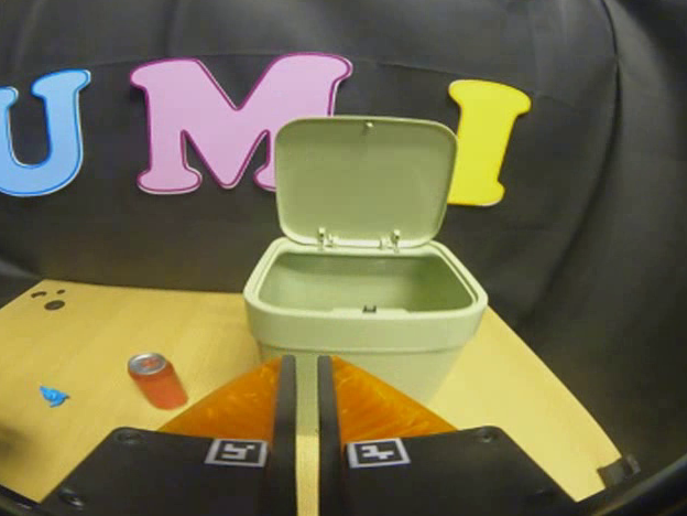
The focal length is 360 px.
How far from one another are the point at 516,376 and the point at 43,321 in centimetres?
101.9

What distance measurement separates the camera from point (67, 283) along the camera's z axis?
0.765m

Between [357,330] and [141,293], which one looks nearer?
[357,330]

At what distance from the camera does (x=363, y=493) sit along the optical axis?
0.063 m

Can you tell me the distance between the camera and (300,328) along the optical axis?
0.917 ft

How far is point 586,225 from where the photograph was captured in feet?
2.298

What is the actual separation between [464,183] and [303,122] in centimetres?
39.2

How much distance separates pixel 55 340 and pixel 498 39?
1.124 metres

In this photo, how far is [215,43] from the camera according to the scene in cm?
43.1

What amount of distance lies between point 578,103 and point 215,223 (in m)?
0.834

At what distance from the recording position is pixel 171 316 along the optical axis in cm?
70.5

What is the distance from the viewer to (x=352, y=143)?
0.393m

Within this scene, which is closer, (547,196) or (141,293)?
(547,196)

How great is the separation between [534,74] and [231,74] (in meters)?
0.575

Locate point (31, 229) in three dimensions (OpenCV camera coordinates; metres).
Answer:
(-0.698, -0.055, 0.545)

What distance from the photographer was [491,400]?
50.4 cm

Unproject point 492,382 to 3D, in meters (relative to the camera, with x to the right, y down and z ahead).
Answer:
(0.273, 0.255, 0.552)

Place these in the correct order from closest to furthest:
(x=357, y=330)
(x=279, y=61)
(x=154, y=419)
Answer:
(x=357, y=330) < (x=154, y=419) < (x=279, y=61)

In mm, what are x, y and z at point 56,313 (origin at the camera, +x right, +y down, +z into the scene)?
(-683, 173, 619)

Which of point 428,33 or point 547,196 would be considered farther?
point 547,196

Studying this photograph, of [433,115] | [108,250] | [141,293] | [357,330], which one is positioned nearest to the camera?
[357,330]

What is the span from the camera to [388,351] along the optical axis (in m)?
0.291

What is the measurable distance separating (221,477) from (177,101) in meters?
0.589
